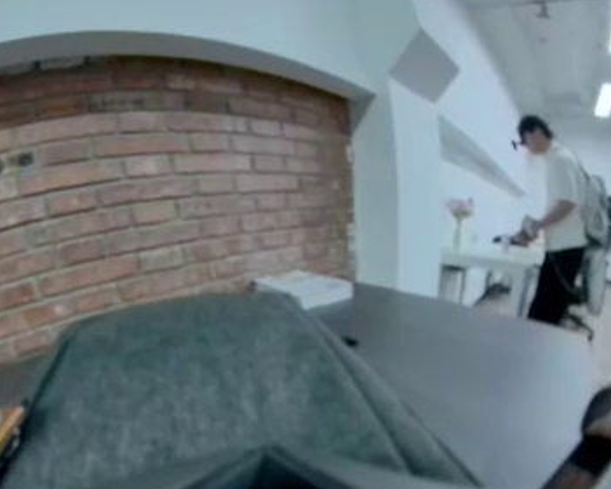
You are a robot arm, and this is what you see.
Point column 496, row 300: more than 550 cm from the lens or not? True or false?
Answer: False.
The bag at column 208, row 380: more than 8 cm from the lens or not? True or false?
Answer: True.
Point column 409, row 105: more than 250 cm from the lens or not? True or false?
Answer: False.
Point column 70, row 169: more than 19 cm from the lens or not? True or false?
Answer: True.
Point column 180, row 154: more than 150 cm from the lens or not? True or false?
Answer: False.
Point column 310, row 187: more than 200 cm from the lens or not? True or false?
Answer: False.
